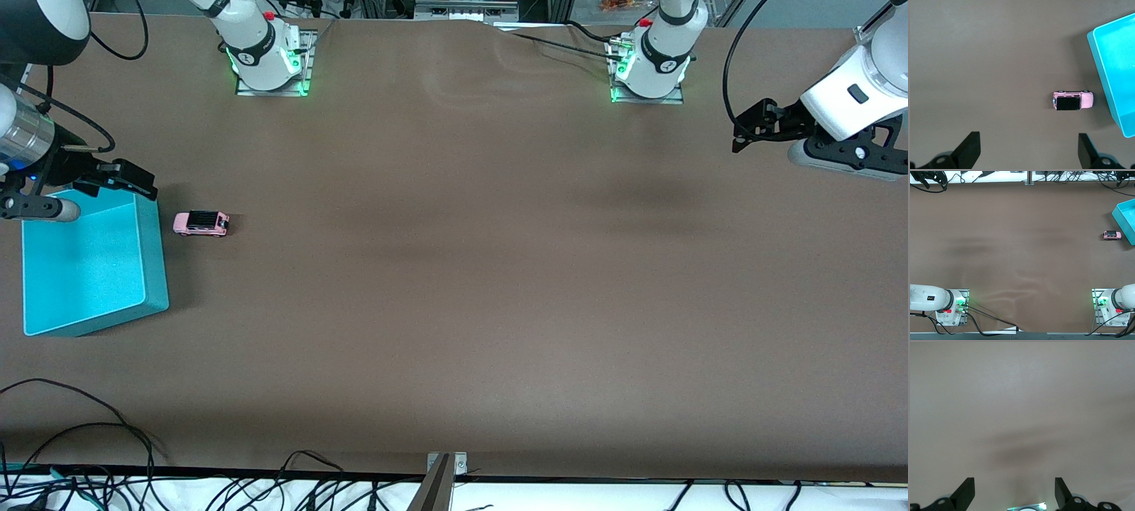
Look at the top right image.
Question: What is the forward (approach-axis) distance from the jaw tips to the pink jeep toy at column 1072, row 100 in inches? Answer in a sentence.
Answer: The fingertips would draw even with the pink jeep toy at column 1072, row 100 after a forward move of 13.2 inches.

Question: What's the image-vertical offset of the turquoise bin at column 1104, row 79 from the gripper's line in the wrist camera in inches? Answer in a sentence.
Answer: Viewed through the wrist-mounted camera, the turquoise bin at column 1104, row 79 is displaced vertically from the gripper's boresight by 0.4 inches up.

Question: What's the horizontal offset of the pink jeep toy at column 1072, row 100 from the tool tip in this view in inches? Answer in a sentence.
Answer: The sideways correction needed to align the end effector with the pink jeep toy at column 1072, row 100 is 4.2 inches to the right.

